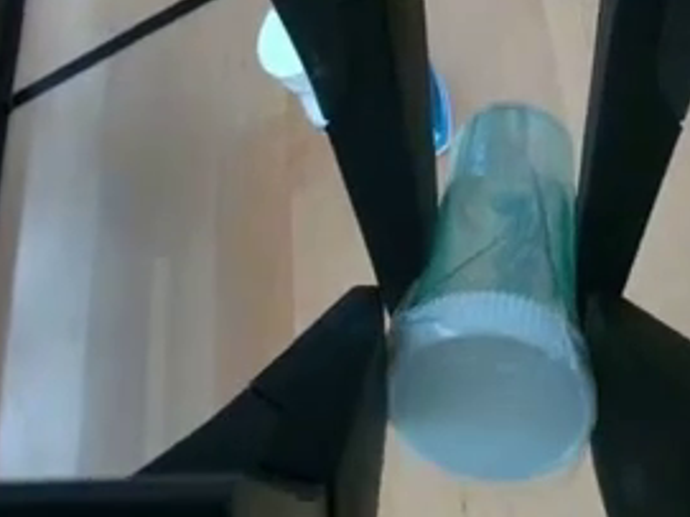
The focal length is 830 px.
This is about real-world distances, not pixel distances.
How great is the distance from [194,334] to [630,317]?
337mm

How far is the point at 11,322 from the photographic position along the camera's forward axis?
0.507m

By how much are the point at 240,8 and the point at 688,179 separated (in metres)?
0.279

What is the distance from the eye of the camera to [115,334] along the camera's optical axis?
0.449 meters

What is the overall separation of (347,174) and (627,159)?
0.125 feet

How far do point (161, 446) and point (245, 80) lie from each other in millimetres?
191

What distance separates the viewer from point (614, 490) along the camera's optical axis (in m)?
0.096

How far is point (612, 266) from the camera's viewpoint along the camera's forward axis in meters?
0.112

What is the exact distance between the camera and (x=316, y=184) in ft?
1.282

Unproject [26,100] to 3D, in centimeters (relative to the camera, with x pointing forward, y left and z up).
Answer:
(57.2, 21.4, 10.8)

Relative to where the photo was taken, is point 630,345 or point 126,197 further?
point 126,197

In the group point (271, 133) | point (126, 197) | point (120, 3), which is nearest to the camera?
point (271, 133)

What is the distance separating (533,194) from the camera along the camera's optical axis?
0.120 m

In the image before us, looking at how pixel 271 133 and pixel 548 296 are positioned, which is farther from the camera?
pixel 271 133

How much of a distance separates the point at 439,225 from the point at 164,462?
65mm

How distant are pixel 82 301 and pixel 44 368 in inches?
1.65

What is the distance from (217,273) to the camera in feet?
1.362

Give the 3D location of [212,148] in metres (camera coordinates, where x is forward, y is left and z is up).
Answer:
(0.445, 0.069, 0.059)

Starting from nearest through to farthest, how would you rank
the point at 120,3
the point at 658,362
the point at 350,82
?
the point at 658,362, the point at 350,82, the point at 120,3

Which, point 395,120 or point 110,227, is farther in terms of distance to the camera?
point 110,227

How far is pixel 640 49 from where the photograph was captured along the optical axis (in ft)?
0.323

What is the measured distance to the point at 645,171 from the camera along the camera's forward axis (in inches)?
4.16

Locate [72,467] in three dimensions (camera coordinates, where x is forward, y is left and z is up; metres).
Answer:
(0.440, 0.136, -0.104)
